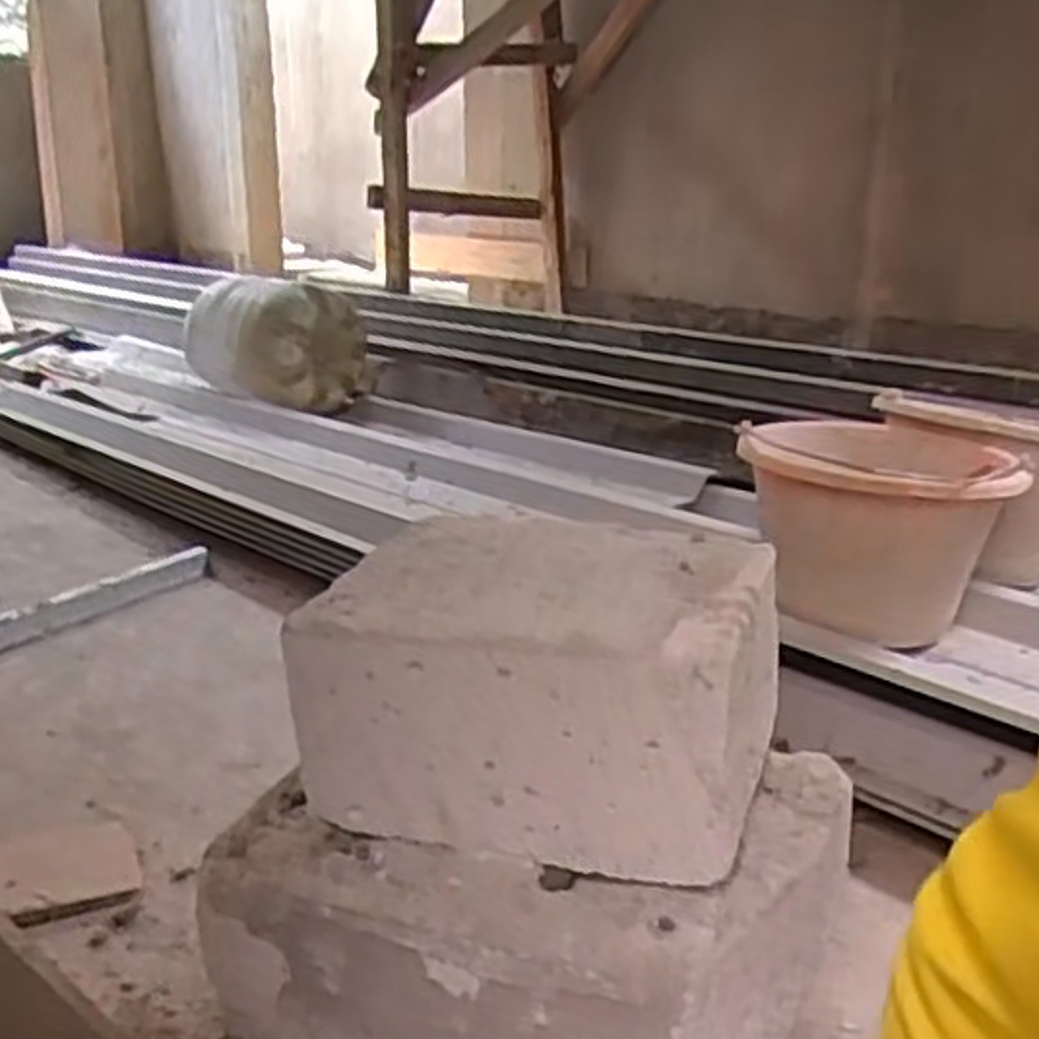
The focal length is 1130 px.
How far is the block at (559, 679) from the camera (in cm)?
53.6
